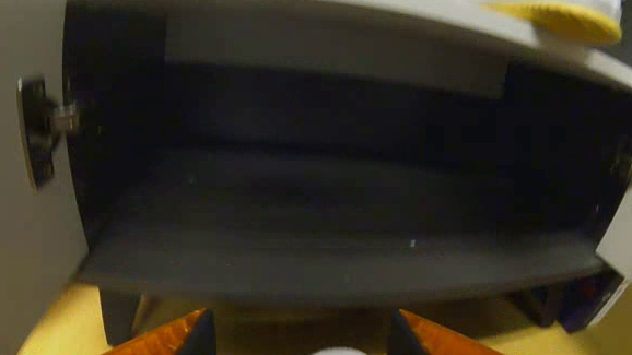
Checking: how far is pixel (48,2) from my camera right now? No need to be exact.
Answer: ~0.11 metres
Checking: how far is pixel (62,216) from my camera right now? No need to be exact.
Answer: ~0.17 metres
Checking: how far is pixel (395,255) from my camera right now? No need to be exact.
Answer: ~0.26 metres
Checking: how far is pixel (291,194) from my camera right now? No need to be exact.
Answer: ~0.34 metres
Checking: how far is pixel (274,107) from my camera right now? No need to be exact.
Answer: ~0.45 metres
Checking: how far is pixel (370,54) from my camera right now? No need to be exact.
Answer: ~0.43 metres
